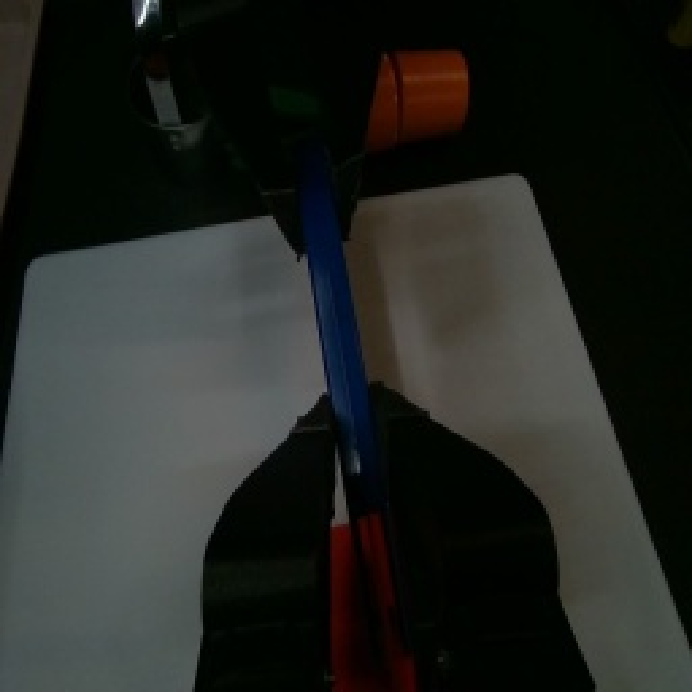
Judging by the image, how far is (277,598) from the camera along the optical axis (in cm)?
7.0

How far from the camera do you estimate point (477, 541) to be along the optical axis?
0.072 metres

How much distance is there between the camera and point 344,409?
0.125 meters

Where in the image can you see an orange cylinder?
[417, 98]

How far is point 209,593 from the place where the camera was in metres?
0.069

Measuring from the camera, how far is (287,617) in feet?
0.230

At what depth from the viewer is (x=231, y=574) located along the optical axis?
70 mm

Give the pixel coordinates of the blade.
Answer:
[323,258]
